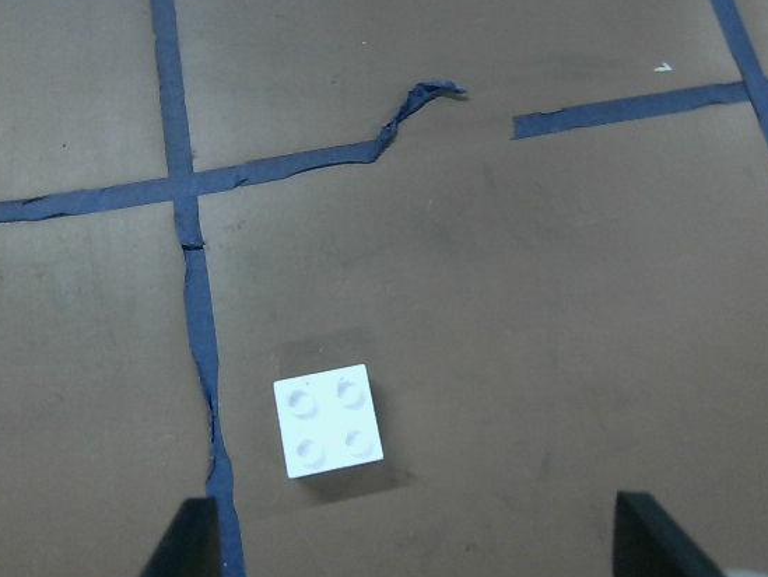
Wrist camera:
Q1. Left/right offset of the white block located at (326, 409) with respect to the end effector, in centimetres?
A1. 2.5 centimetres to the left.

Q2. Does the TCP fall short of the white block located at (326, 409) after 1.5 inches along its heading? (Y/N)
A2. Y.

